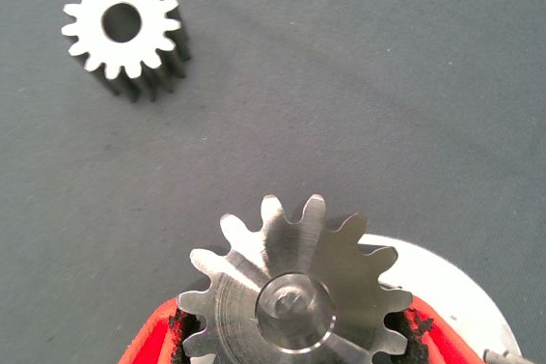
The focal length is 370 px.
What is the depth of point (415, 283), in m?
0.146
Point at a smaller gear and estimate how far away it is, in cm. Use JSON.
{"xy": [127, 28], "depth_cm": 13.7}
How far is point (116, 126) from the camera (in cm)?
15.4
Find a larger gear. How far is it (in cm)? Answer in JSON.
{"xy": [294, 306], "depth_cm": 7.8}
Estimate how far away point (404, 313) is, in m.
0.082
